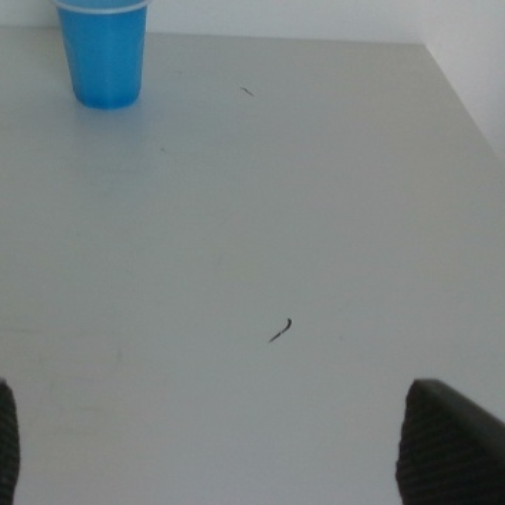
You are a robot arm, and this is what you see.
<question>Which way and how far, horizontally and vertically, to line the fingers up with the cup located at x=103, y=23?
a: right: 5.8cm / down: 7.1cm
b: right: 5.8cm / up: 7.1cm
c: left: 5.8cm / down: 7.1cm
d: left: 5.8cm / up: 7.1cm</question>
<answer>d: left: 5.8cm / up: 7.1cm</answer>
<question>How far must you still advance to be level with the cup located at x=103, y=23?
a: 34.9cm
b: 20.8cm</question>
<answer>a: 34.9cm</answer>
